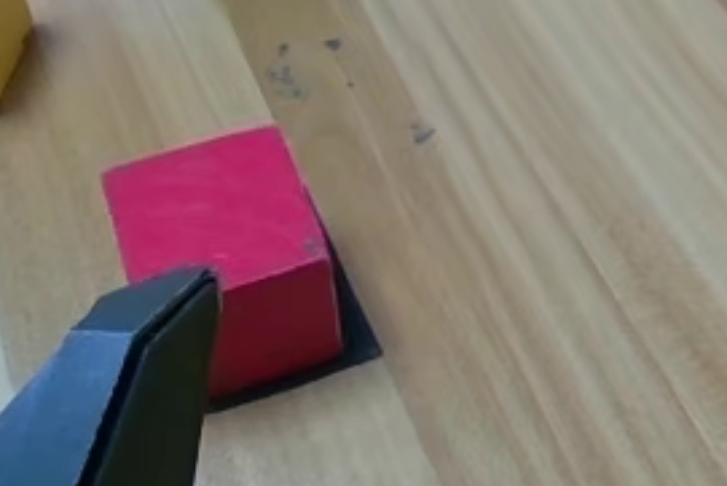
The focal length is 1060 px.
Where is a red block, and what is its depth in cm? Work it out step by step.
Position in the image: (221, 202)
Edge pixels: (189, 146), (267, 380)
Size in the image = sqrt((267 - 189)^2 + (380 - 146)^2) = 247 px
True size ≈ 5.4 cm
Distance = focal length * true size / size in the image = 1060 * 5.4 / 247 = 23.2 cm
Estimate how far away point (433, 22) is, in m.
0.311
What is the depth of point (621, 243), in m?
0.265
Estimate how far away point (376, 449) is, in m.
0.232
